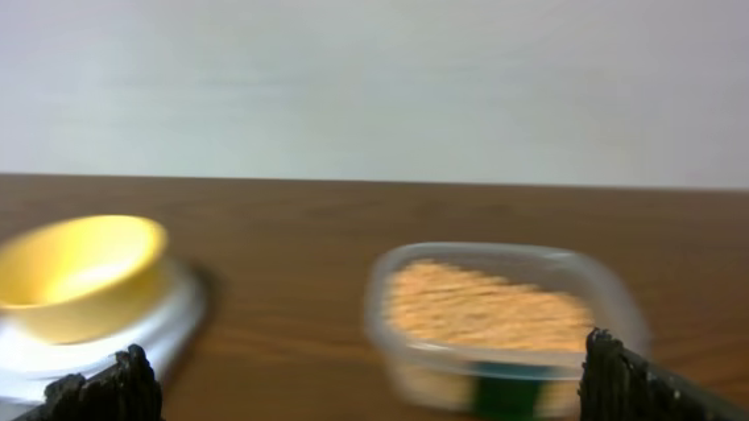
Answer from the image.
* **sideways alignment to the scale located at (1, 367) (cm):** 25.7 left
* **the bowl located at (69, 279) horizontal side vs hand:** left
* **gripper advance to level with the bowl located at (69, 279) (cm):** 23.4
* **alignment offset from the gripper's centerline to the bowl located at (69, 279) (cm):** 24.5 left, 11.0 down
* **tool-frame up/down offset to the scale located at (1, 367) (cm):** 14.1 down
